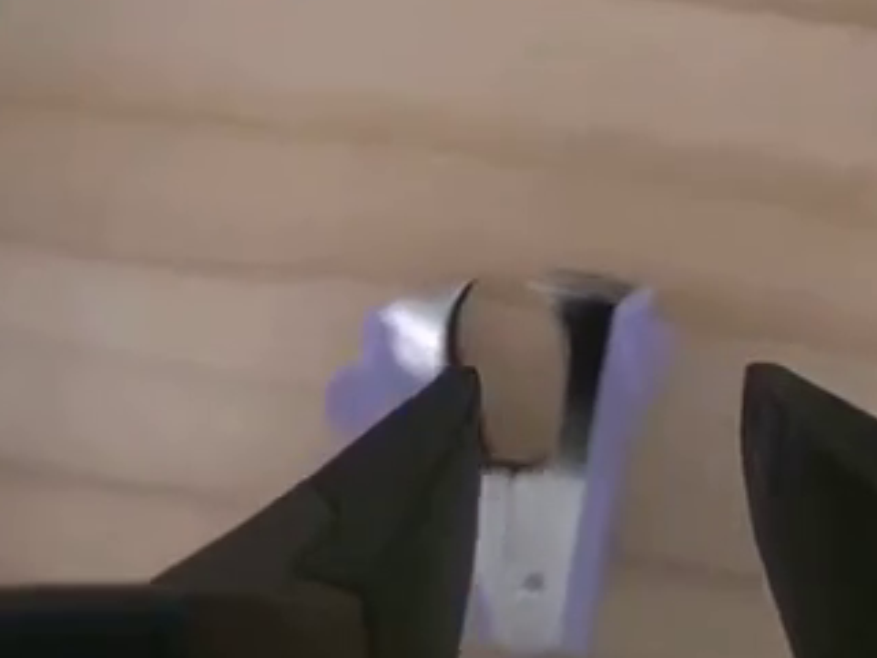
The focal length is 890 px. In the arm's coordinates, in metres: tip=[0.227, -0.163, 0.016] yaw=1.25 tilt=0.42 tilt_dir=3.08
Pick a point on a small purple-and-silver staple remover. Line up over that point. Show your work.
Small purple-and-silver staple remover: at (523, 438)
Going straight down, the gripper lands at: (627, 383)
Gap right in the picture ≈ -0.016 m
Gap up in the picture ≈ -0.009 m
Picture right, in the arm's axes = (cos(yaw), sin(yaw)) = (cos(1.25), sin(1.25)) = (0.315, 0.949)
Picture up, in the arm's axes = (-sin(yaw), cos(yaw)) = (-0.949, 0.315)
Move = gap right × picture right + gap up × picture up = -0.016 × (0.315, 0.949) + (-0.009) × (-0.949, 0.315) = (0.004, -0.018) m
New position = tip + move = (0.227, -0.163) + (0.004, -0.018) = (0.231, -0.181) m
Distance to move = √(0.004² + (-0.018)²) = 0.018 m
Lined up before moving (within 0.02 m)? 0.018 < 0.02, so yes
